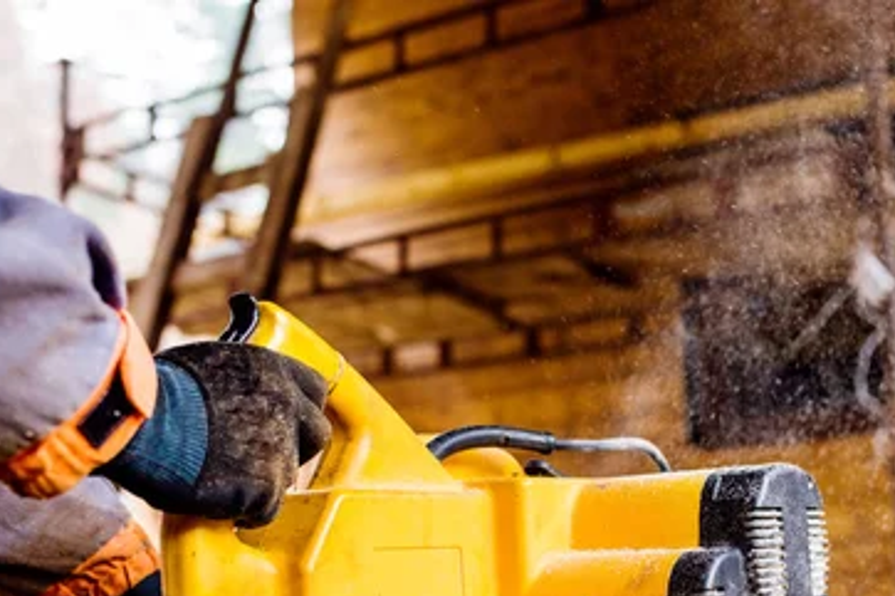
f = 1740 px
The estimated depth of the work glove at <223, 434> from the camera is 98.2 centimetres.
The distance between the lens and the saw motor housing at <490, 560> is 117.0 centimetres.
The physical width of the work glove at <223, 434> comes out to 11.2 centimetres.
